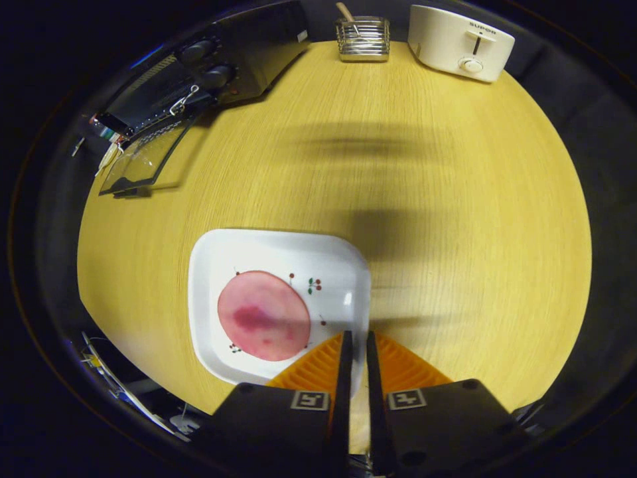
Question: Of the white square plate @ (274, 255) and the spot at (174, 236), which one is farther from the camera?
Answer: The spot at (174, 236).

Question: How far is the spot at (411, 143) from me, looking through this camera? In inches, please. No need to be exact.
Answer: 6 in.

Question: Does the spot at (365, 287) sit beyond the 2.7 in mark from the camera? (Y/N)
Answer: Y.

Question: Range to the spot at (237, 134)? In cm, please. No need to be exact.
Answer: 21 cm.

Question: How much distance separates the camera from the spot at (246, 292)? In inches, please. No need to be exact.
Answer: 6 in.

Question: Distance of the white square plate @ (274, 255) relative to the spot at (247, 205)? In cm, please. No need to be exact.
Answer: 6 cm.

